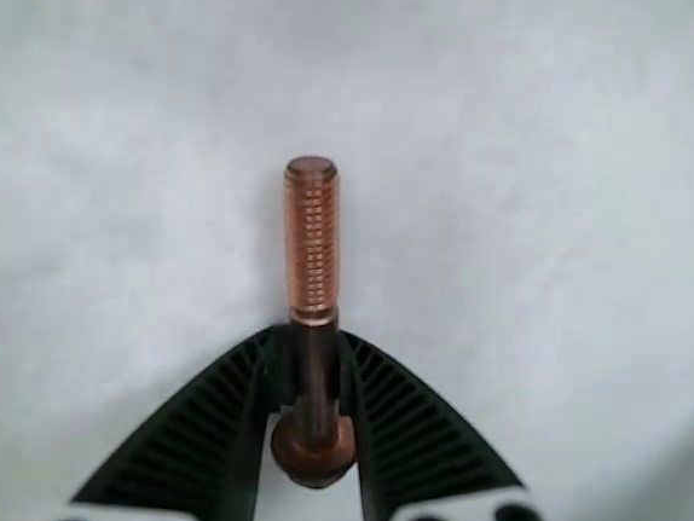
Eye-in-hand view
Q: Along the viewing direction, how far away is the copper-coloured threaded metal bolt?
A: approximately 10.8 centimeters
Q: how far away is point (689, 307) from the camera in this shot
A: approximately 17.9 centimeters
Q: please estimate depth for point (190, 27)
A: approximately 9.4 centimeters
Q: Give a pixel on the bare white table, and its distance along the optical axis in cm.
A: (559, 160), 13.4 centimeters
